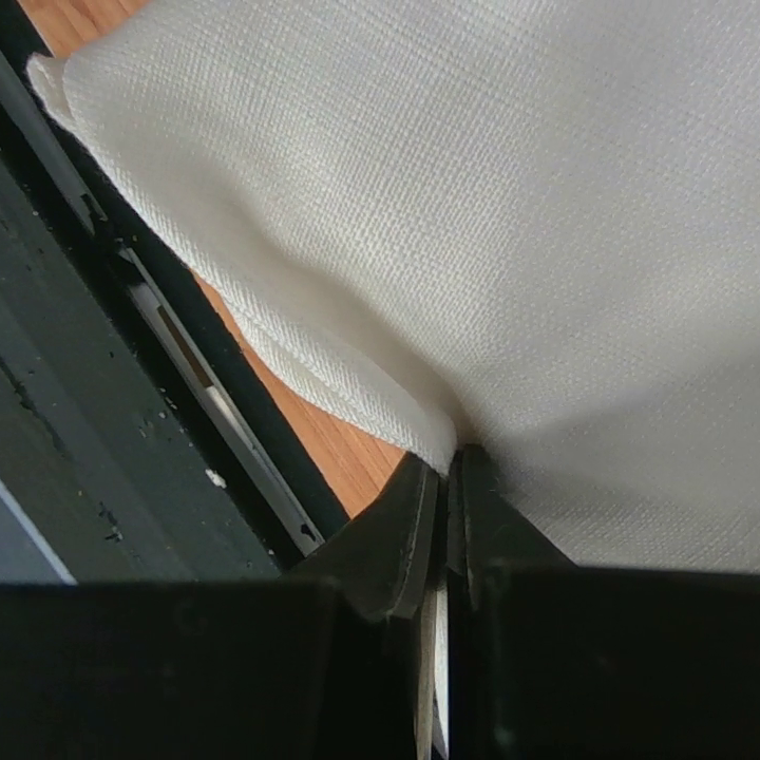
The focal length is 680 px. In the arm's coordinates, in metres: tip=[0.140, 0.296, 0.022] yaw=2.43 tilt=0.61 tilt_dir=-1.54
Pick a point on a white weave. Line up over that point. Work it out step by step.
White weave: pixel (663, 236)
Where the gripper would land: (452, 441)
Offset right in the picture ≈ 0.041 m
Offset up in the picture ≈ 0.053 m
Picture right, in the arm's axes = (cos(yaw), sin(yaw)) = (cos(2.43), sin(2.43)) = (-0.757, 0.653)
Picture up, in the arm's axes = (-sin(yaw), cos(yaw)) = (-0.653, -0.757)
Move = offset right · picture right + offset up · picture up = 0.041 · (-0.757, 0.653) + 0.053 · (-0.653, -0.757) = (-0.066, -0.013) m
New position = tip + move = (0.140, 0.296) + (-0.066, -0.013) = (0.074, 0.283) m
Length of the move = √((-0.066)² + (-0.013)²) = 0.067 m
Lined up before moving (within 0.02 m)? 0.067 ≥ 0.02, so no
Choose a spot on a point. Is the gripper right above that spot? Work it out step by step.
Point: pixel (451, 475)
Where the gripper would land: (452, 441)
Offset right in the picture ≈ 0.014 m
Offset up in the picture ≈ 0.012 m (measured parallel to the ground, though from here the point appears below the landing spot)
Picture right, in the arm's axes = (cos(yaw), sin(yaw)) = (cos(2.43), sin(2.43)) = (-0.757, 0.653)
Picture up, in the arm's axes = (-sin(yaw), cos(yaw)) = (-0.653, -0.757)
Move = offset right · picture right + offset up · picture up = 0.014 · (-0.757, 0.653) + 0.012 · (-0.653, -0.757) = (-0.018, 0.000) m
New position = tip + move = (0.140, 0.296) + (-0.018, 0.000) = (0.122, 0.296) m
Length of the move = √((-0.018)² + 0.000²) = 0.018 m
Lined up (within 0.02 m)? 0.018 < 0.02, so yes
